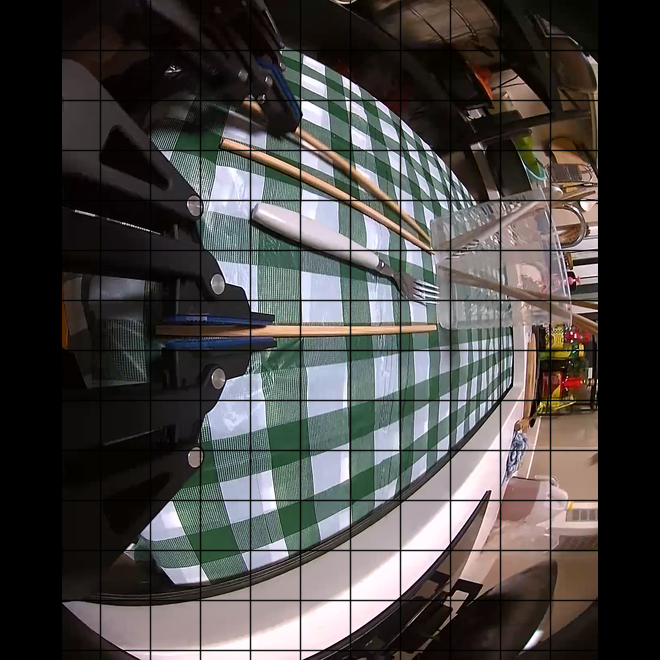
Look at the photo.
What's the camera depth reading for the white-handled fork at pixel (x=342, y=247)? 6.3 inches
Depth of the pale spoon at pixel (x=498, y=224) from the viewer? 8.4 inches
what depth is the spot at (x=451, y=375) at 11.2 inches
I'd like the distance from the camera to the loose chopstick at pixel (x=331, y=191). 6.5 inches
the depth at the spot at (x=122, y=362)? 3.3 inches
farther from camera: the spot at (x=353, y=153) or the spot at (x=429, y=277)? the spot at (x=429, y=277)
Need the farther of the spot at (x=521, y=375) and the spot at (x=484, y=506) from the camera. the spot at (x=521, y=375)
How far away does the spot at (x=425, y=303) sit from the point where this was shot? 9.7 inches
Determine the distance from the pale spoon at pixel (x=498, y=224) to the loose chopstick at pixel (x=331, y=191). 7.5 inches
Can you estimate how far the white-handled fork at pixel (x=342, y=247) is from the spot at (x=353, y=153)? 4.6 inches
